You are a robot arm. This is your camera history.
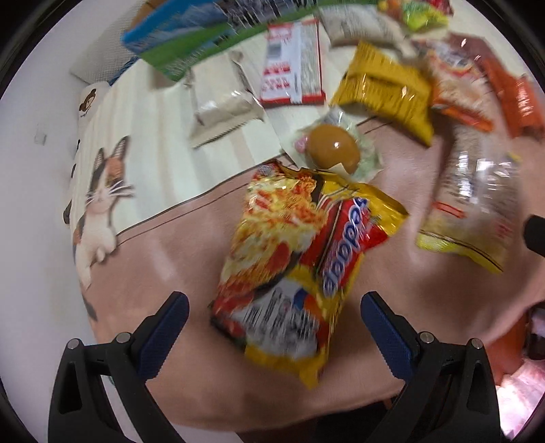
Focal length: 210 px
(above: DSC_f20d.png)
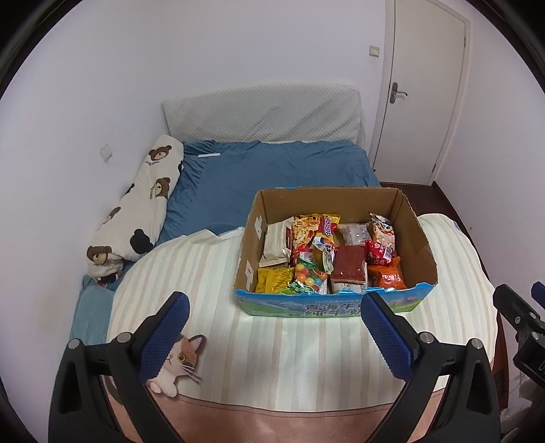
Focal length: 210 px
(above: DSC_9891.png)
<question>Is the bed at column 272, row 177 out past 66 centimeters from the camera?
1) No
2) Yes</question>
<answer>2</answer>
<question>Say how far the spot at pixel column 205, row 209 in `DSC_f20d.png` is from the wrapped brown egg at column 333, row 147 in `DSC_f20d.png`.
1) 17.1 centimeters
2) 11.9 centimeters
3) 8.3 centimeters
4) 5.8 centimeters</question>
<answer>2</answer>
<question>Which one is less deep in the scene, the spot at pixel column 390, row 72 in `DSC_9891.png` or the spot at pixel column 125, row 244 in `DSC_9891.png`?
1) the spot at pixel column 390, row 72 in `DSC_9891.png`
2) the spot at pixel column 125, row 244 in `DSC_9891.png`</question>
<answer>2</answer>
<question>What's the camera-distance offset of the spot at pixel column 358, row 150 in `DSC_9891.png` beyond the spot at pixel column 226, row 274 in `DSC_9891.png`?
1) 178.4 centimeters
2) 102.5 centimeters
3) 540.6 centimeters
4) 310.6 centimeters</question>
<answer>2</answer>
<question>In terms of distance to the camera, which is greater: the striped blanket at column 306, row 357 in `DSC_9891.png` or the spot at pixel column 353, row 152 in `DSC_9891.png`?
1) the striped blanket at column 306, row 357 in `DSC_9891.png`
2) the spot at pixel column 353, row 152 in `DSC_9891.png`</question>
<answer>2</answer>
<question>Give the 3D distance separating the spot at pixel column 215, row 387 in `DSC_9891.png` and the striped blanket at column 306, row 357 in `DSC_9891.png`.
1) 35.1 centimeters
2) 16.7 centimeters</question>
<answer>2</answer>
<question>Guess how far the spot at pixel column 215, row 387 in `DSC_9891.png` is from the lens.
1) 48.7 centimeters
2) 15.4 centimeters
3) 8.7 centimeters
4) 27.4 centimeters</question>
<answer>4</answer>
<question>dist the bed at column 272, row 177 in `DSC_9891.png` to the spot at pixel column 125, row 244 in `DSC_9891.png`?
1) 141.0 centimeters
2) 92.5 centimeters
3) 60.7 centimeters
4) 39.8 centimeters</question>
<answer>2</answer>
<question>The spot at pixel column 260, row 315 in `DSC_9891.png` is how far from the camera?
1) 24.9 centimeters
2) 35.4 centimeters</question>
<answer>2</answer>
